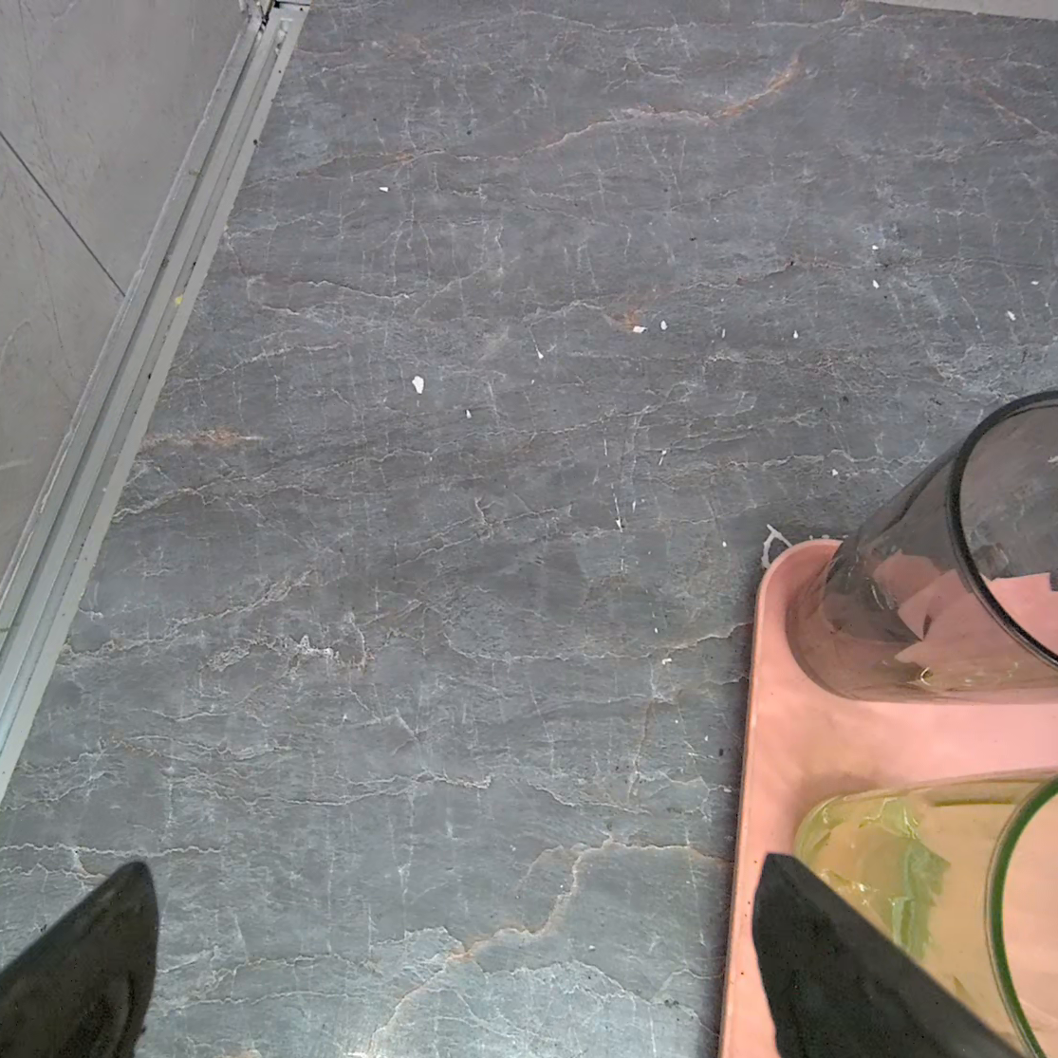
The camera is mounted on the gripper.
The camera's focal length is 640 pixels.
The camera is 31.7cm above the counter.
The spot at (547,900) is 0.0cm above the counter.
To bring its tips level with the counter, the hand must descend 21.2cm.
